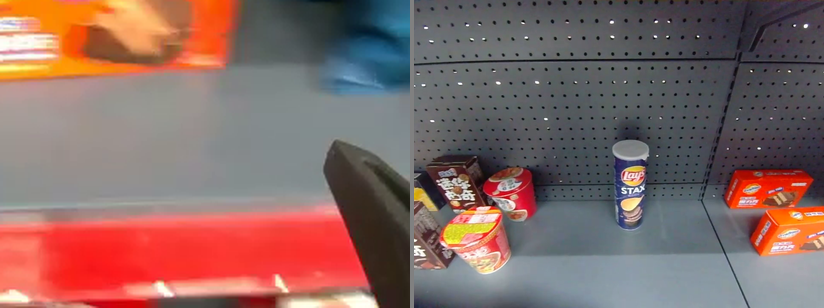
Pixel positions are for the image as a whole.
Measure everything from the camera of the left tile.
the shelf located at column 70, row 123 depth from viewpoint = 0.30 meters
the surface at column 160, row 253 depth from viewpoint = 0.26 meters
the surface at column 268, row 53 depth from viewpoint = 0.38 meters
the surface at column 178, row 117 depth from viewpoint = 0.32 meters
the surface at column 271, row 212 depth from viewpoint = 0.27 meters
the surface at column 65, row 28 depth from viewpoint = 0.31 meters
